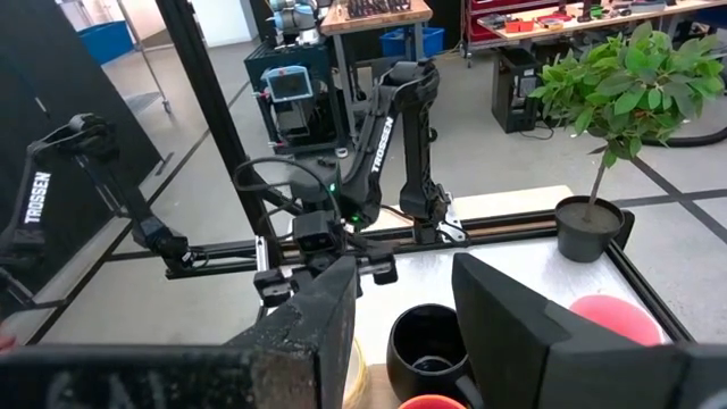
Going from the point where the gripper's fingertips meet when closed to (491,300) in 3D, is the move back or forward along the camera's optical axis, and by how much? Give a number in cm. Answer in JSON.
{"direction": "back", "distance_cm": 3.2}

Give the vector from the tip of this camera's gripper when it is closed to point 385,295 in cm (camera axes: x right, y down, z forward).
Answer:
(3.1, 16.5, 64.0)

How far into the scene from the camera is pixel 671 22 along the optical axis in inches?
102.48

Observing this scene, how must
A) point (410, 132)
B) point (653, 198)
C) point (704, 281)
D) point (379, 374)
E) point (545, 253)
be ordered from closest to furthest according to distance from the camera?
1. point (379, 374)
2. point (410, 132)
3. point (545, 253)
4. point (704, 281)
5. point (653, 198)

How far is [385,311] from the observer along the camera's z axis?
71.7 cm

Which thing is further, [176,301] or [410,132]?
[176,301]

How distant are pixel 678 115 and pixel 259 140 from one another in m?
3.132

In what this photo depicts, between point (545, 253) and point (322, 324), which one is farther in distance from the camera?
point (545, 253)

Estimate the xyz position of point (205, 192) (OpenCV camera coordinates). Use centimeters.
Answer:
(-127.8, -10.8, 291.2)

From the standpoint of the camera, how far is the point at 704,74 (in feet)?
1.593

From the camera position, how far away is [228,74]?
4412 mm

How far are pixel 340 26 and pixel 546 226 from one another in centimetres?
211.6

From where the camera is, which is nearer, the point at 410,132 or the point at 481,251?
the point at 410,132

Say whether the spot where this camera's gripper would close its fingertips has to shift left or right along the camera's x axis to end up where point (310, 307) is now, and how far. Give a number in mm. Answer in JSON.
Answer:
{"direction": "left", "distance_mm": 21}

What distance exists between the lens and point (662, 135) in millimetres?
520

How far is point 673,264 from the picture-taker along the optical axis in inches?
65.22

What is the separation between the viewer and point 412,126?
0.660m

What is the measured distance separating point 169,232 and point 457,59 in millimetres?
4088

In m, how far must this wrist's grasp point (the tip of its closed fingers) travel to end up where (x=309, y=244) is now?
0.372

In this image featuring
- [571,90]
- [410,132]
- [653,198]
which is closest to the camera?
[571,90]

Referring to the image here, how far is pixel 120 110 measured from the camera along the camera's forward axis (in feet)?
10.211

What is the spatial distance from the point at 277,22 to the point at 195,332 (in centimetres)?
202.0

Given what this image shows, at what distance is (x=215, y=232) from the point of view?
2.468 m

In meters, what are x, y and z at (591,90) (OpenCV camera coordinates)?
(0.342, -0.175, 0.548)

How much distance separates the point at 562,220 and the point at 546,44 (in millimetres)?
2578

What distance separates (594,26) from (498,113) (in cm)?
83.9

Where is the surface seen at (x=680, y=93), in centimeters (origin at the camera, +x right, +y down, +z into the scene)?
(41.8, -14.9, 47.9)
